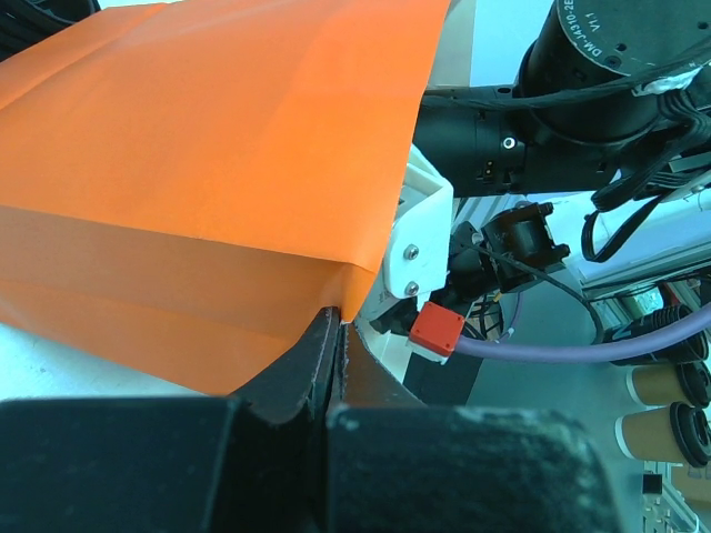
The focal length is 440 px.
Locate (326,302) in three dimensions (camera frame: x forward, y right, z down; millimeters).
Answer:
(144, -9, 10)

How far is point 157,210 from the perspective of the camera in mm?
154

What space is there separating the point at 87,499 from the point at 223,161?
5.67 inches

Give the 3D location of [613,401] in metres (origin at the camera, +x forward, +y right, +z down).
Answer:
(0.702, 0.423, 0.211)

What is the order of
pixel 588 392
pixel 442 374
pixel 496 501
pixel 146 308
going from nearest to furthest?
pixel 496 501, pixel 146 308, pixel 442 374, pixel 588 392

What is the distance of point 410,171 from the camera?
6.35 inches

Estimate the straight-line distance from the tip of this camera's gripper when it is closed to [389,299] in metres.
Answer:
0.03

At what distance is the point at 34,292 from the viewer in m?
0.22

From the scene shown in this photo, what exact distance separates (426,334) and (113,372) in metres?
0.24

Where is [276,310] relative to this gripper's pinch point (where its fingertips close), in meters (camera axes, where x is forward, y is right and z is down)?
(0.006, -0.022, -0.003)

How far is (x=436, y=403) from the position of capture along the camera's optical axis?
47.8cm

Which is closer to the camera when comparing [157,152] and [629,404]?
[157,152]

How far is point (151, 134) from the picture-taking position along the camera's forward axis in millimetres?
173

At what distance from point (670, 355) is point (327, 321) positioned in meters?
0.73

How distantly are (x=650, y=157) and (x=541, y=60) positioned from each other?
0.281ft

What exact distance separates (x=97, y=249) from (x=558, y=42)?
185mm

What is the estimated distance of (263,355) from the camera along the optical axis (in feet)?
0.58

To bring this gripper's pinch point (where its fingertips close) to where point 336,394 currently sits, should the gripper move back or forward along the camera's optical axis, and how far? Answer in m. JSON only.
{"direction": "back", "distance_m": 0.068}

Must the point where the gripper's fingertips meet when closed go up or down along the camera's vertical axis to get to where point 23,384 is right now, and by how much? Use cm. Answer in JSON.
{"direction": "down", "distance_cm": 5.5}

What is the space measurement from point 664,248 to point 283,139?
2.525 ft

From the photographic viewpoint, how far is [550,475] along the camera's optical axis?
0.098 ft

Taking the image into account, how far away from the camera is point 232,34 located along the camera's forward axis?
19.4 centimetres

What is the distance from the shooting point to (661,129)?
0.626ft

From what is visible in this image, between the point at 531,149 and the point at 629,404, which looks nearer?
the point at 531,149

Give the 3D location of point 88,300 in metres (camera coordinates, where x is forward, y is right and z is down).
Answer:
(0.203, -0.124, 0.014)

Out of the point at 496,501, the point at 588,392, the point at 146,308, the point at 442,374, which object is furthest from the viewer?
the point at 588,392
